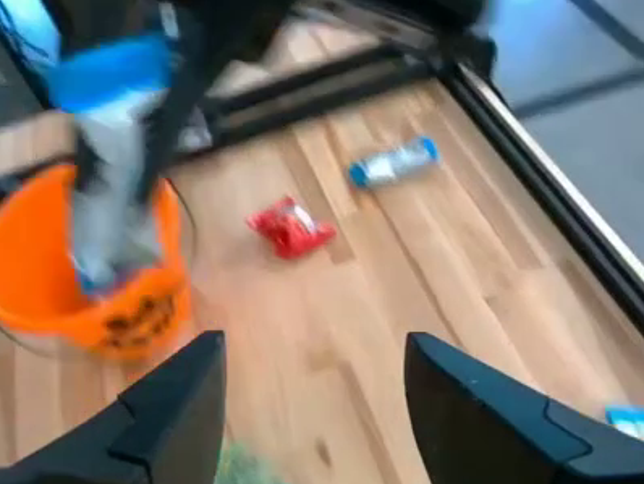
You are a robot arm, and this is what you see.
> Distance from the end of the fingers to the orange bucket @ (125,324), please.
322 millimetres
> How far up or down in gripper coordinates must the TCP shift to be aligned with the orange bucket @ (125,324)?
down: 124 millimetres
